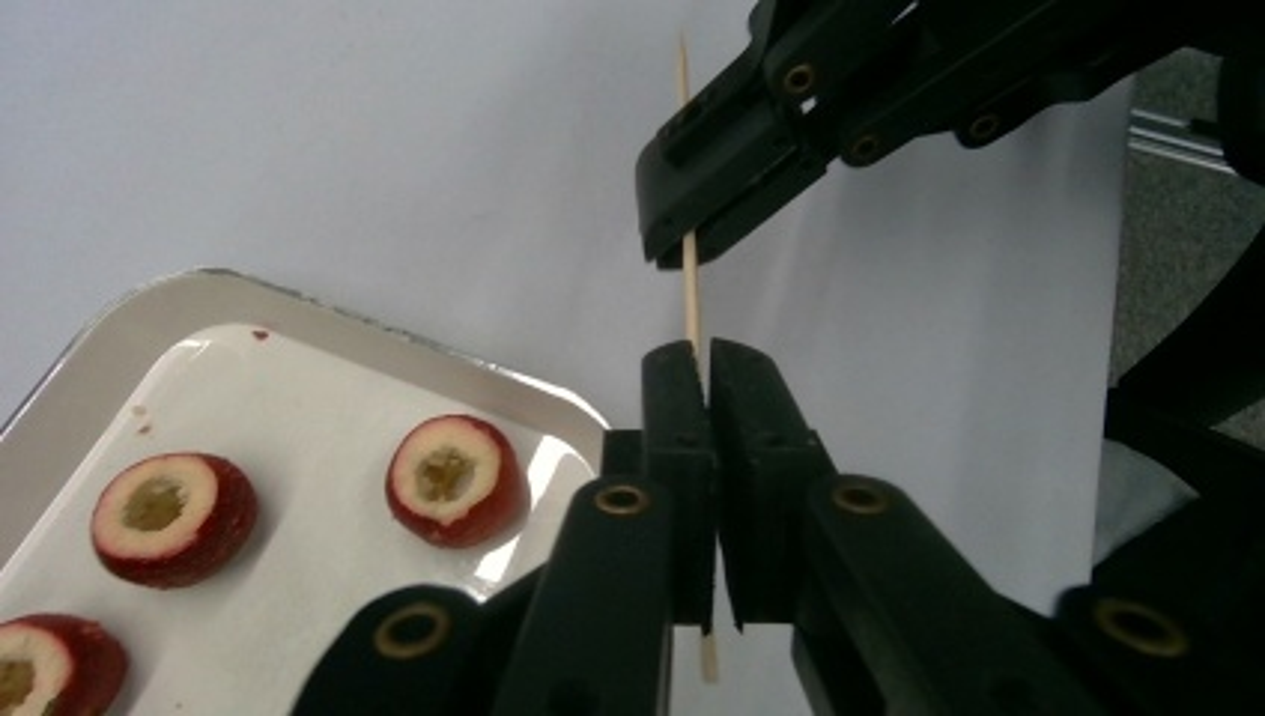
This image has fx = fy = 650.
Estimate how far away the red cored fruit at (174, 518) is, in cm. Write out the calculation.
Actual size ~ 2.9 cm
Opposite edges: (174, 454), (174, 586)
Apparent size = 586 - 454 = 132 px
Depth = focal length * actual size / apparent size = 650 * 2.9 / 132 = 14.3 cm
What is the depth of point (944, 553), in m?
0.06
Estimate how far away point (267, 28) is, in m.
0.23
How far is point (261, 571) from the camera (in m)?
0.16
